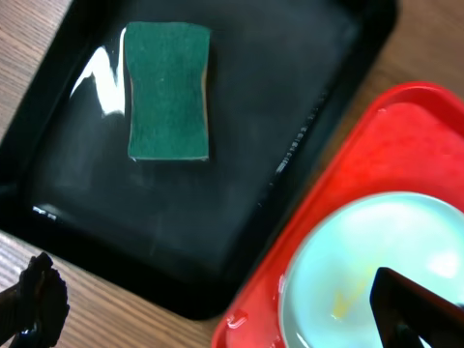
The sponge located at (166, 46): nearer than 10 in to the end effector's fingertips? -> Yes
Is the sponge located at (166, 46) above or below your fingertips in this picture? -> The sponge located at (166, 46) appears above the fingertips in the picture.
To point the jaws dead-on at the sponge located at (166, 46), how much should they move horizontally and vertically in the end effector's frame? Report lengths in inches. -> It's 1 in left and 2 in up.
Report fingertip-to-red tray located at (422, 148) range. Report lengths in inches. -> The gap is 10 in.
